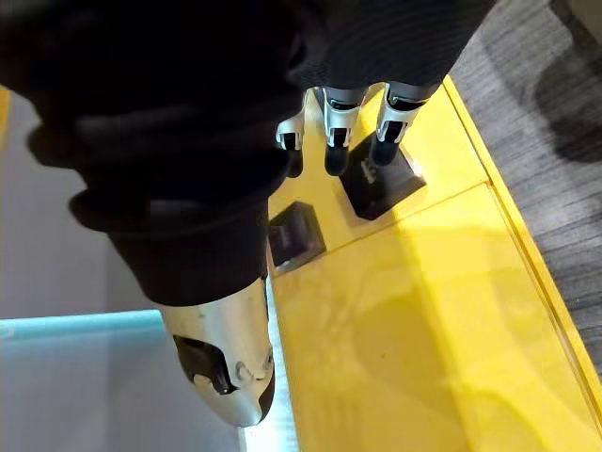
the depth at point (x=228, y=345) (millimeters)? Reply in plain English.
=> The distance from the camera to point (x=228, y=345) is 70mm.
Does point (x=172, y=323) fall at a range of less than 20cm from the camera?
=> Yes
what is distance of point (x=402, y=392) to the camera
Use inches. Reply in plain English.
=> In this image, the depth of point (x=402, y=392) is roughly 17.3in.
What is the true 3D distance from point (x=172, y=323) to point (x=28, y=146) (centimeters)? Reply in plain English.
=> Point (x=172, y=323) and point (x=28, y=146) sit about 4.4cm from each other.
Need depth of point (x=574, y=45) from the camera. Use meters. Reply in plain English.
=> Point (x=574, y=45) is at a depth of 0.502m.
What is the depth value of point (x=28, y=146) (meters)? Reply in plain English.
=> From the viewpoint of this photo, point (x=28, y=146) is 0.049m away.
